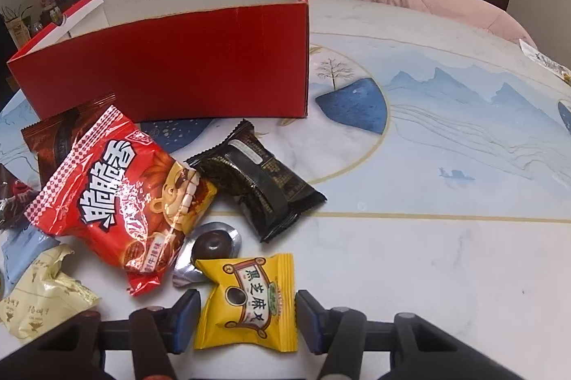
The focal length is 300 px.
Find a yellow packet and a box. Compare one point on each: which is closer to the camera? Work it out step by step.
Yellow packet: at (251, 301), depth: about 14.1 cm
Box: at (206, 39), depth: about 18.4 cm
Comparison: 14.1 < 18.4
Closer: yellow packet
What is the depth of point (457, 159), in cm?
21.7
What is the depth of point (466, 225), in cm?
18.5
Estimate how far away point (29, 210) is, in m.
0.157
